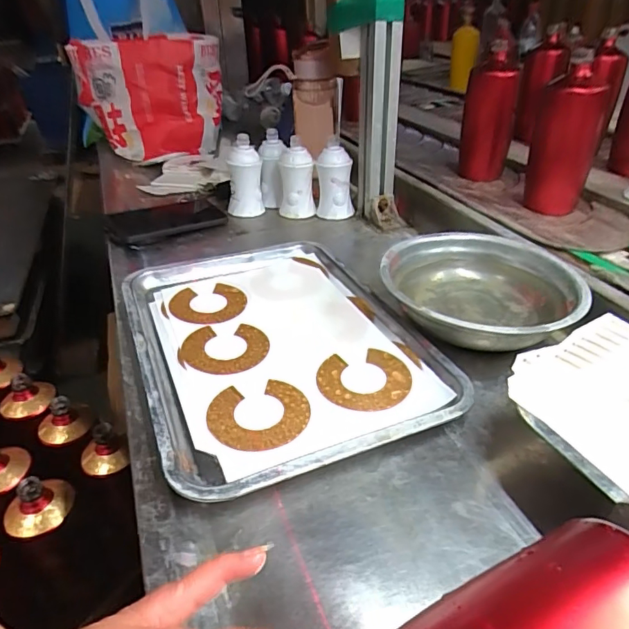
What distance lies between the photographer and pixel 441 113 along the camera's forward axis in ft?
4.696

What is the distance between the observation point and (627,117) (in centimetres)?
84.3

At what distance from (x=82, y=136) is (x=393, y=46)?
1007mm

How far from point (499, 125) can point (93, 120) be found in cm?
97.0

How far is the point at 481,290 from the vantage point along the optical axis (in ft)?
1.792

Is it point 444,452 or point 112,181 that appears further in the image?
point 112,181

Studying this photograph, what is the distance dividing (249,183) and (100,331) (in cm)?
94.6

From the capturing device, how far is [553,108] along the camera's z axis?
65.9cm

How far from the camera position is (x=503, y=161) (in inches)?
33.20

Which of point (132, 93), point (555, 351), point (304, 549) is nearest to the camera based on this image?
point (304, 549)

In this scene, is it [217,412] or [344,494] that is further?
[217,412]

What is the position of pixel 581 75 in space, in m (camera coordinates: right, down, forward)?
(0.349, -0.312, 0.635)

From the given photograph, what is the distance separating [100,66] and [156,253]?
53.2 cm

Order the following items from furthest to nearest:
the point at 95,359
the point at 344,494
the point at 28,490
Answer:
the point at 95,359 → the point at 28,490 → the point at 344,494

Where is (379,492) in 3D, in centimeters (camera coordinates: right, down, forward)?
(4.6, 12.7, 34.7)

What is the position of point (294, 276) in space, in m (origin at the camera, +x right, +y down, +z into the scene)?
(-0.025, -0.047, 0.598)

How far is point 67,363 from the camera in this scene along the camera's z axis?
144.8 cm

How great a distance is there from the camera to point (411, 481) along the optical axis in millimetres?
355

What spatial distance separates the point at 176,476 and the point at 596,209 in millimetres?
701

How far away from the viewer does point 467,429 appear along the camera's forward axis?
1.292ft

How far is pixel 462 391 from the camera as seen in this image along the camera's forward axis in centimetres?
40.5

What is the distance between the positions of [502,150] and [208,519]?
0.758 m

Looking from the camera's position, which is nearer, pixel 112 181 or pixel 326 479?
pixel 326 479
